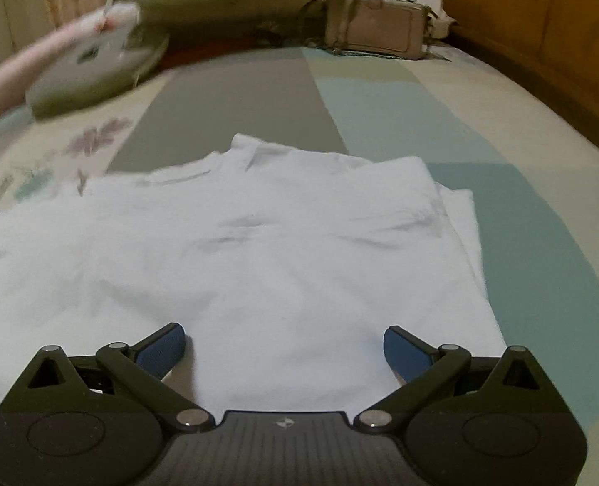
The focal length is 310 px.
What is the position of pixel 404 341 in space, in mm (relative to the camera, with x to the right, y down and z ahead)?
(41, 37, 110)

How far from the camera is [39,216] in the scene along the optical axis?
0.651ft

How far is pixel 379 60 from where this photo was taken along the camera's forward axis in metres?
0.59

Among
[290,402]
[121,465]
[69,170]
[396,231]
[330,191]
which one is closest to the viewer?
[121,465]

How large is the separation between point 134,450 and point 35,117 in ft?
2.43

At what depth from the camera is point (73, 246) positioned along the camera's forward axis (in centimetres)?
17.4

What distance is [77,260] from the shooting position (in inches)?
6.53

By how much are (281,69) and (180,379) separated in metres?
0.54

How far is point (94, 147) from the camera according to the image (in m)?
0.33

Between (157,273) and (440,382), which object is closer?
(440,382)

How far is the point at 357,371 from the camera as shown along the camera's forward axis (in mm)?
126

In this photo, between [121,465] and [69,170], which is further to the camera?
[69,170]

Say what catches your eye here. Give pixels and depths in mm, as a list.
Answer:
- white shirt [253,241]: 183 mm

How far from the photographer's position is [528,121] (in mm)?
437

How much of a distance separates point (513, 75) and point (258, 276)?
2.829 ft

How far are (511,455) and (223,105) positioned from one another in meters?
0.44

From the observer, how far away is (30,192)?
26.5cm

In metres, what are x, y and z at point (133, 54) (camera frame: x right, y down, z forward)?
(-0.307, -0.364, 0.446)
